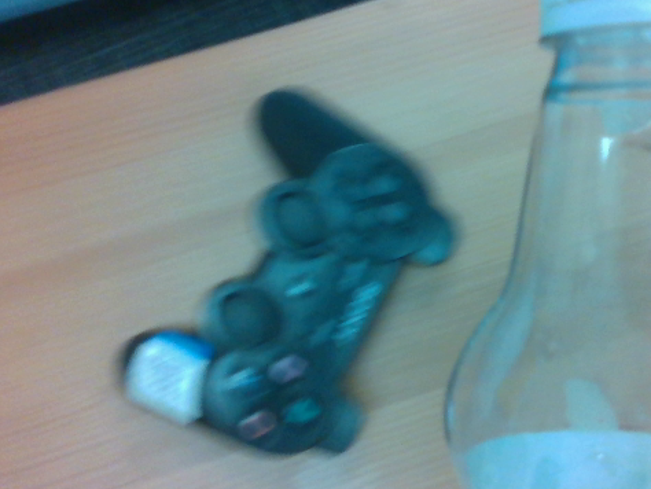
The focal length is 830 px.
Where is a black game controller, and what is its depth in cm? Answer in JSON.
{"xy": [283, 328], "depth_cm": 30.6}
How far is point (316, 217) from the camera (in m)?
0.310
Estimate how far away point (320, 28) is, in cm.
35.6
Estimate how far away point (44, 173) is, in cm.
34.5
